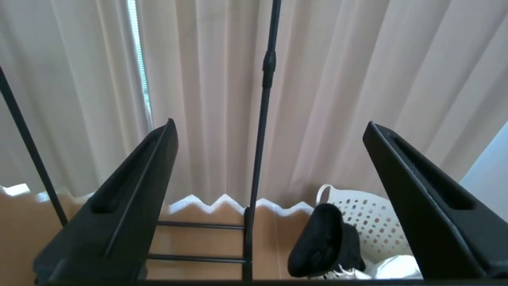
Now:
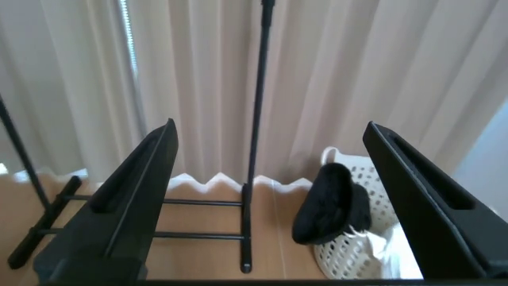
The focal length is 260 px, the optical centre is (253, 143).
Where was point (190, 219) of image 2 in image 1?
[196, 242]
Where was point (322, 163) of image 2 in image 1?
[317, 200]
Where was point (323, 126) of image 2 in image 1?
[321, 157]
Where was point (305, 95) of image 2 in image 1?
[305, 132]
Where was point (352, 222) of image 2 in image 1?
[341, 261]
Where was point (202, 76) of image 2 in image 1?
[209, 115]
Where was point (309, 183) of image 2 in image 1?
[309, 208]
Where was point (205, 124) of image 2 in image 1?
[211, 155]
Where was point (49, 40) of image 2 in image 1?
[72, 84]
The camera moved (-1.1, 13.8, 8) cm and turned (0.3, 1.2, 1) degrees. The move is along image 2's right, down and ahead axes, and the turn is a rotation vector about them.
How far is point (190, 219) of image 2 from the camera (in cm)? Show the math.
Match in image 1: (196, 242)
Lens distortion: small
Without the rotation = (196, 242) rotated by (-0.3, -1.2, -1) degrees = (192, 245)
Disparity in y = 245 − 219 = 26 px
Pixels from centre = 245 − 143 = 102 px
Depth = (focal length × move down − pixels from centre × move ahead) ÷ disparity = (260 × 13.8 − 102 × 8) ÷ 26 = (3588 − 816) ÷ 26 = 2772 ÷ 26 = 106.6 cm
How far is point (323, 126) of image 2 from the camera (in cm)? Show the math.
Match in image 1: (321, 157)
Lens distortion: small
Without the rotation = (321, 157) rotated by (-0.3, -1.2, -1) degrees = (315, 157)
Disparity in y = 157 − 126 = 31 px
Pixels from centre = 157 − 143 = 14 px
Depth = (focal length × move down − pixels from centre × move ahead) ÷ disparity = (260 × 13.8 − 14 × 8) ÷ 31 = (3588 − 112) ÷ 31 = 3476 ÷ 31 = 112.1 cm
